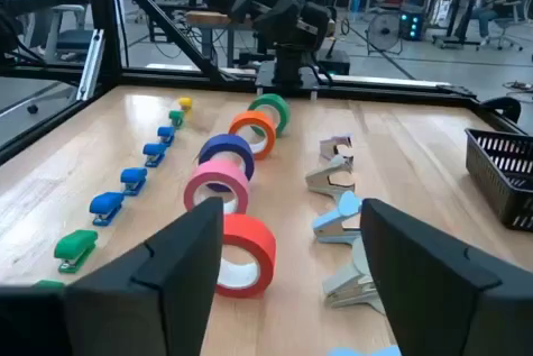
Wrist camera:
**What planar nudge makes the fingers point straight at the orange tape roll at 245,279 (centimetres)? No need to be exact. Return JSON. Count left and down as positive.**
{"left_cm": 2, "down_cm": 13}

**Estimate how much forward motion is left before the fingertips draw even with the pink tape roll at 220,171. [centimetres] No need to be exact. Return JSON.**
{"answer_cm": 20}

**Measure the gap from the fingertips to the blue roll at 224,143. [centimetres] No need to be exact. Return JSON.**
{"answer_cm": 28}

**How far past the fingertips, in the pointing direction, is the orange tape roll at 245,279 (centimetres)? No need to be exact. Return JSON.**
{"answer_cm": 13}

